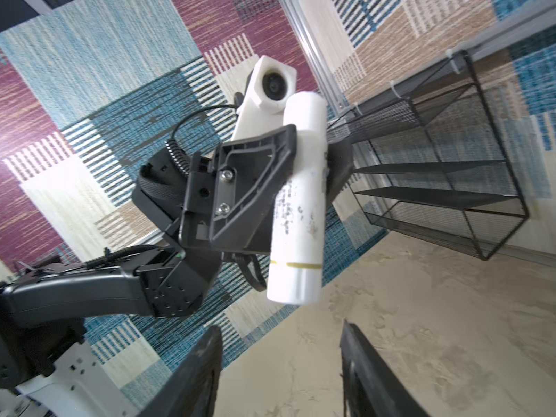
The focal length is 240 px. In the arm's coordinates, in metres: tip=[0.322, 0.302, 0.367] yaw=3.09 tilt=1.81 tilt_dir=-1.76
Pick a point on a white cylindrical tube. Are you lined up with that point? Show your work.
White cylindrical tube: at (298, 226)
Spot straight below the gripper: below the image
Error right in the image ≈ 0.026 m
Error up in the image ≈ 0.012 m
Image right, in the arm's axes = (cos(yaw), sin(yaw)) = (cos(3.09), sin(3.09)) = (-0.999, 0.052)
Image up, in the arm's axes = (-sin(yaw), cos(yaw)) = (-0.052, -0.999)
Move = error right × image right + error up × image up = 0.026 × (-0.999, 0.052) + 0.012 × (-0.052, -0.999) = (-0.027, -0.011) m
Goal = tip + move = (0.322, 0.302) + (-0.027, -0.011) = (0.295, 0.291) m
Length of the move = √((-0.027)² + (-0.011)²) = 0.029 m
Lined up (within 0.02 m)? 0.029 ≥ 0.02, so no
